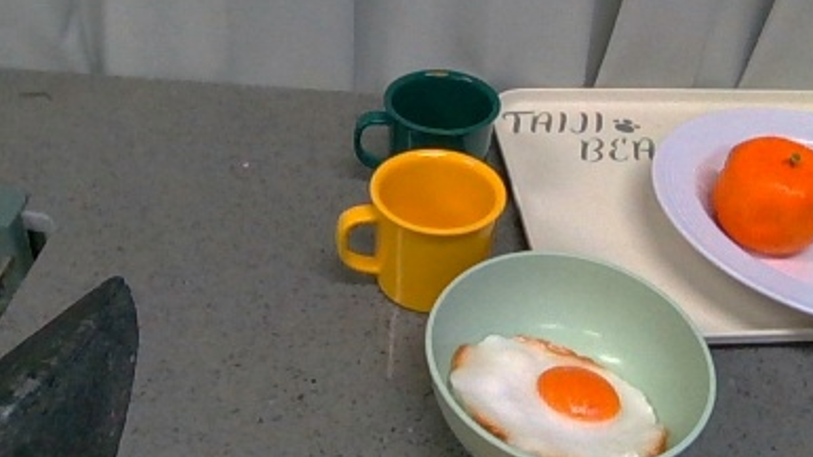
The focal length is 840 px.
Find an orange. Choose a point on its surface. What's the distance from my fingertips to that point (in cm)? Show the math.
Where the fingertips would meet: pixel (488, 308), depth ≈ 10.2 cm
Orange: pixel (776, 186), depth ≈ 51.5 cm
Ahead = object depth - fingertip depth = 51.5 - 10.2 = 41.3 cm
Right of the fingertips ≈ 21.9 cm
Down from the fingertips ≈ 0.0 cm
Distance = sqrt(ahead^2 + right^2 + down^2) = sqrt(41.3^2 + 21.9^2 + 0.0^2) = 46.7 cm
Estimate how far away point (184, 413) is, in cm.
42.2
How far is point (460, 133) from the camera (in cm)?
52.6
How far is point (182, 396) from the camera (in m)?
0.431
